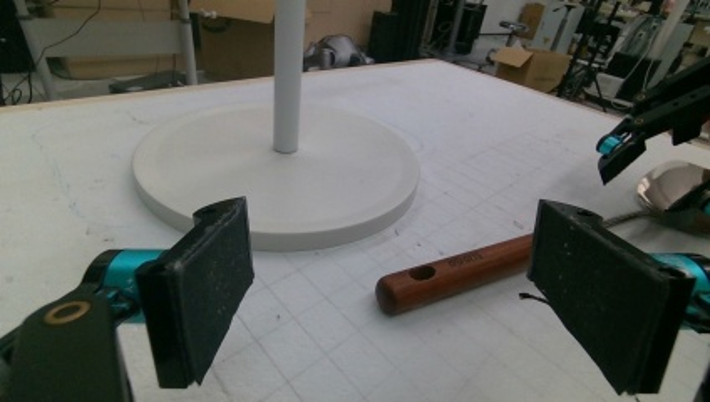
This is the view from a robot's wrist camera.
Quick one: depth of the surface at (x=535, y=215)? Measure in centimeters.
27.2 cm
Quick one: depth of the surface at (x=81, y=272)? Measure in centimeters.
17.7 cm
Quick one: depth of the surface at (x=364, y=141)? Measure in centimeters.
31.5 cm
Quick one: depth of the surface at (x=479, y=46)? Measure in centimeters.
370.5 cm
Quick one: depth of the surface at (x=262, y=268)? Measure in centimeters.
19.3 cm
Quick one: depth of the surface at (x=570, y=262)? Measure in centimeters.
8.5 cm
